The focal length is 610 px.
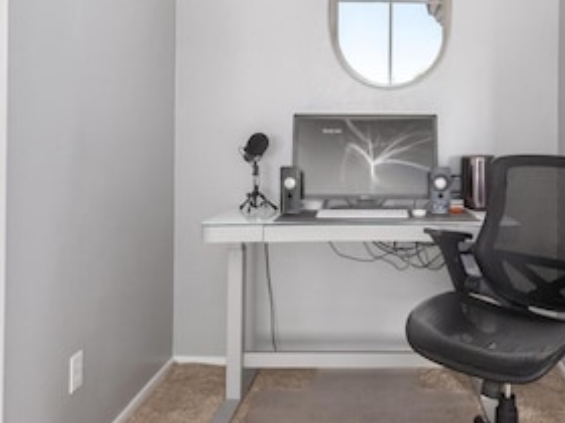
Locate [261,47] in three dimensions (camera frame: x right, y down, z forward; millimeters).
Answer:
(-94, -792, 2890)

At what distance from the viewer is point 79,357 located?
2.22 m

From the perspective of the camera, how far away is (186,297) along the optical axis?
312 centimetres

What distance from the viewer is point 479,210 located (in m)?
2.61

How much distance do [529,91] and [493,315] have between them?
1.30m

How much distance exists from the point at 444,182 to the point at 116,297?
1353 millimetres

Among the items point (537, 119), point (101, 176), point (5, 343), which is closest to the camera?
point (5, 343)

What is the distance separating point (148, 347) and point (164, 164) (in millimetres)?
790

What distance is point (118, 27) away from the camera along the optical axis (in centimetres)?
233

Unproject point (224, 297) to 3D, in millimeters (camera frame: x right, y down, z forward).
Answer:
(-249, 393, 3086)

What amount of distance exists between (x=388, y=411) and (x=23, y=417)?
1283 millimetres

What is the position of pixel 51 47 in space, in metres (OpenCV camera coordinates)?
(-0.67, -0.50, 1.91)

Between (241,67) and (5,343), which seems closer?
(5,343)

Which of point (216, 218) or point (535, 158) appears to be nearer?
point (535, 158)

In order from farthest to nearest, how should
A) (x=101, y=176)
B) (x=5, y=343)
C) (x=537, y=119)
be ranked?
(x=537, y=119) → (x=101, y=176) → (x=5, y=343)

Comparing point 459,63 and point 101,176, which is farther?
point 459,63

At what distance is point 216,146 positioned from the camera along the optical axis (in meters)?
2.99

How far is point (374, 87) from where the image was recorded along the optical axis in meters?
2.83

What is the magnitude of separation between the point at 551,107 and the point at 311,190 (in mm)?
1209

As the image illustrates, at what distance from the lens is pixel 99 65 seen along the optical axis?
87.1 inches

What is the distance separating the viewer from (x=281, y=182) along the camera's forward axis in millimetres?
2664

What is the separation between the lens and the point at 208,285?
308 centimetres

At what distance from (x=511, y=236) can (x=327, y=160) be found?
38.3 inches
